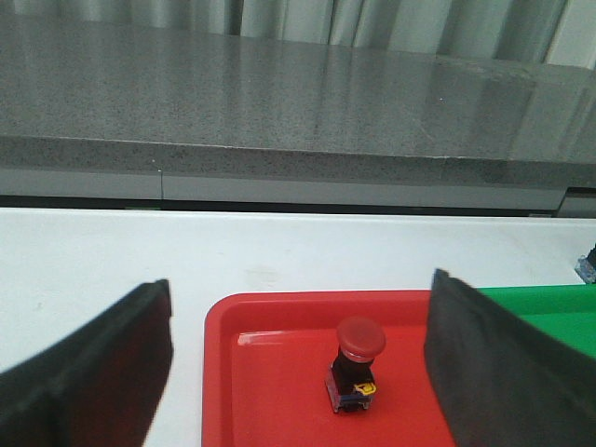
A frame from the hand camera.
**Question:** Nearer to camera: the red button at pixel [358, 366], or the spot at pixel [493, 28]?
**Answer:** The red button at pixel [358, 366]

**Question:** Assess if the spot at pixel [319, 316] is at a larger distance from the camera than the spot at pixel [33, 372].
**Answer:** Yes

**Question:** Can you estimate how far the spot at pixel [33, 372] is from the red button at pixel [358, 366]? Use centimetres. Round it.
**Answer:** 32 cm

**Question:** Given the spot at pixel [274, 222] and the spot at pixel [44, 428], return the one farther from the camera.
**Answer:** The spot at pixel [274, 222]

